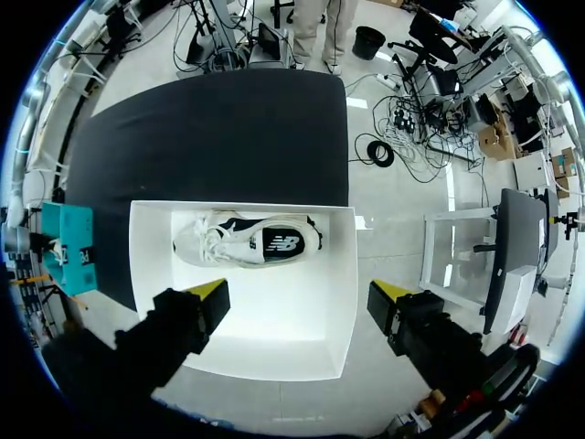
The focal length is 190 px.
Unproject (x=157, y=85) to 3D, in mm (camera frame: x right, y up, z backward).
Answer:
(-1367, 1237, -1159)

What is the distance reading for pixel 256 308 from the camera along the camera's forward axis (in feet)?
1.236

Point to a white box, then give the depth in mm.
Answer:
(340, 273), 317 mm

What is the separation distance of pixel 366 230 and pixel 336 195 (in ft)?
2.833

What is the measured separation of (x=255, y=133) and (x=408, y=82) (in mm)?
1715

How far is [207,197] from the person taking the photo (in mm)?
388

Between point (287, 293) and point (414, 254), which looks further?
point (414, 254)

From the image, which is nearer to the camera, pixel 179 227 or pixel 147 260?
pixel 147 260

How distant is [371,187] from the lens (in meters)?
1.194

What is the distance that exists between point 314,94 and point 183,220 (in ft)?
1.435

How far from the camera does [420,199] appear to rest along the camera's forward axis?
1212 mm

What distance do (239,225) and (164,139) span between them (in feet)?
1.119

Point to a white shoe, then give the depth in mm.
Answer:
[244, 244], 296 mm

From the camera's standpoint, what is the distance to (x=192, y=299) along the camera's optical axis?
7.0 cm

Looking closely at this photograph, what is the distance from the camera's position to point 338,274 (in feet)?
1.082

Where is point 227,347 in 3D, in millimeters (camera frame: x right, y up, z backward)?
(-158, -296, -324)

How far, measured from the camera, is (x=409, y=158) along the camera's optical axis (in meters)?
1.220

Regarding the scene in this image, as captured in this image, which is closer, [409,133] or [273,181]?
[273,181]

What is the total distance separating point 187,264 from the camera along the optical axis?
0.373m
